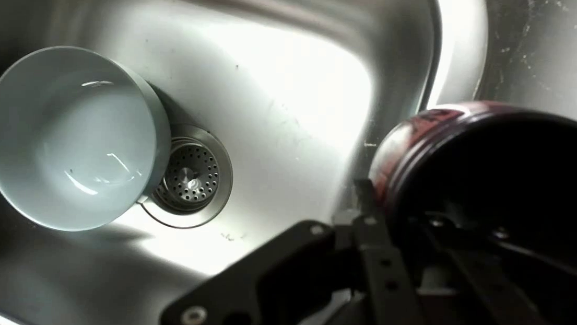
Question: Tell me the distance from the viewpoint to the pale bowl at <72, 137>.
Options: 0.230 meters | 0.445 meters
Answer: 0.445 meters

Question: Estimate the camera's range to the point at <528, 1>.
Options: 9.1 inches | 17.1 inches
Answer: 9.1 inches

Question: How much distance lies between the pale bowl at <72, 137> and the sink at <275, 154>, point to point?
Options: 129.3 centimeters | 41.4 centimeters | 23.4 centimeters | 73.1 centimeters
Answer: 23.4 centimeters

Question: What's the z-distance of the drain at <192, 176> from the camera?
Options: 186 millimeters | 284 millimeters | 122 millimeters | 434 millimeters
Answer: 434 millimeters

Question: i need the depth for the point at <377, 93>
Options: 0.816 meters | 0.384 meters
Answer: 0.384 meters

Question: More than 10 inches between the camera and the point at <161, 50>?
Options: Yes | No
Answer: Yes

